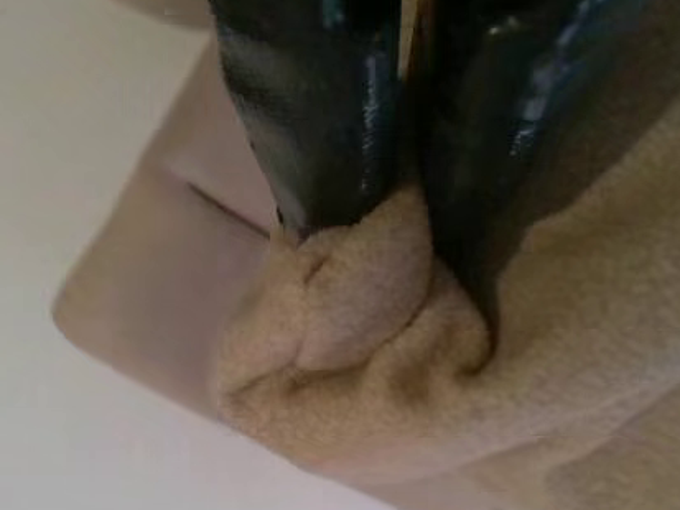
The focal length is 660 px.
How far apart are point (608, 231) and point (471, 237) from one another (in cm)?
1.5

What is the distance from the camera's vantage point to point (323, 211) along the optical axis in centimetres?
7.2

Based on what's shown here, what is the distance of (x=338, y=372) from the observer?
79 mm

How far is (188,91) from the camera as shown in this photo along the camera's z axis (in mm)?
727

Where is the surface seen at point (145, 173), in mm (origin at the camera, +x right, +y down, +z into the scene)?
(-215, -89, 741)

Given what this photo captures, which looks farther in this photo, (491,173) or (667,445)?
(667,445)

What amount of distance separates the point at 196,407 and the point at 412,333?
738 mm

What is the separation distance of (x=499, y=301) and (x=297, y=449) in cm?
3.2

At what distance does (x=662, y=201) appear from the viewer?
73 millimetres

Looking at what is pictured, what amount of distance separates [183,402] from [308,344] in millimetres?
738

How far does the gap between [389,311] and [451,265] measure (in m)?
0.013

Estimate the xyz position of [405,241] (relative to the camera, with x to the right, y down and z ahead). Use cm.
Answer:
(0.7, -0.1, 7.1)

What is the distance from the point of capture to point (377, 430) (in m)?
0.077

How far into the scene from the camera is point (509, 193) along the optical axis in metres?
0.071

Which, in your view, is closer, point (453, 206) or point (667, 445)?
point (453, 206)

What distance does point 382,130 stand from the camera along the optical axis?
0.064 m

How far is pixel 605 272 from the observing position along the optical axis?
74mm

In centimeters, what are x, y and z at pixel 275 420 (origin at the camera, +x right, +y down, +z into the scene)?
(-0.8, 2.1, 8.4)

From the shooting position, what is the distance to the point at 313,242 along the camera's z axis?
0.074 m
